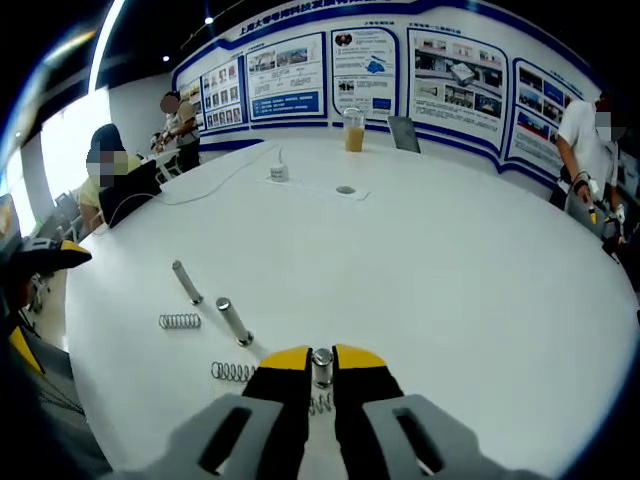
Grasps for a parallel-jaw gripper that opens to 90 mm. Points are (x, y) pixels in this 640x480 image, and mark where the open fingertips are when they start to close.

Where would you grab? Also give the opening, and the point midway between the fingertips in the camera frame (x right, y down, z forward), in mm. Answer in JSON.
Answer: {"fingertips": [[221, 330], [249, 318]], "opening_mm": 27, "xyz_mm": [-74, 65, 157]}

